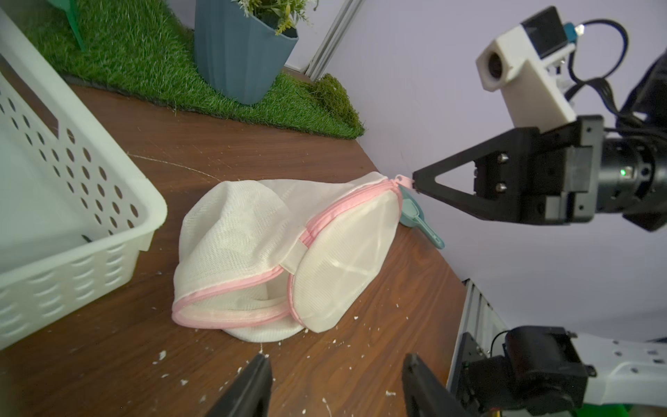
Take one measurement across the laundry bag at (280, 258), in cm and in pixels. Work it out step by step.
True size ~ 16.6 cm
Edges: (178, 265), (387, 252)
Apparent size = sqrt((387 - 178)**2 + (265 - 252)**2) = 209 px
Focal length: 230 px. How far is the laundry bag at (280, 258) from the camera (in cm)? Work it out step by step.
Depth = focal length * true size / apparent size = 230 * 16.6 / 209 = 18.3 cm
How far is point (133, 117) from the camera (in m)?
0.261
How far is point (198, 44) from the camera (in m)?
0.323
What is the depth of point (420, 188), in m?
0.201
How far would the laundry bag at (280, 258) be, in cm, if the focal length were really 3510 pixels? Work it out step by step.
Depth = focal length * true size / apparent size = 3510 * 16.6 / 209 = 278.8 cm
